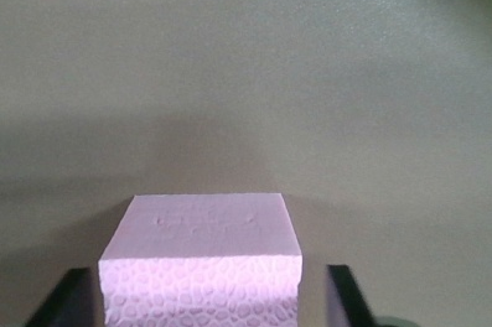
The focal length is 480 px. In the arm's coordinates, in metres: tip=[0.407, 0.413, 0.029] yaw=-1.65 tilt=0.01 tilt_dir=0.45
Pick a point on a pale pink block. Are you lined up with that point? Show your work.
Pale pink block: pixel (200, 237)
Spot straight below the gripper: (209, 281)
Gap right in the picture ~ -0.002 m
Gap up in the picture ~ 0.021 m
Picture right, in the arm's axes = (cos(yaw), sin(yaw)) = (cos(-1.65), sin(-1.65)) = (-0.079, -0.997)
Picture up, in the arm's axes = (-sin(yaw), cos(yaw)) = (0.997, -0.079)
Move = gap right * picture right + gap up * picture up = -0.002 * (-0.079, -0.997) + 0.021 * (0.997, -0.079) = (0.021, 0.000) m
Goal = tip + move = (0.407, 0.413) + (0.021, 0.000) = (0.428, 0.413) m
Length of the move = sqrt(0.021**2 + 0.000**2) = 0.021 m
Lined up (within 0.02 m)? 0.021 >= 0.02, so no
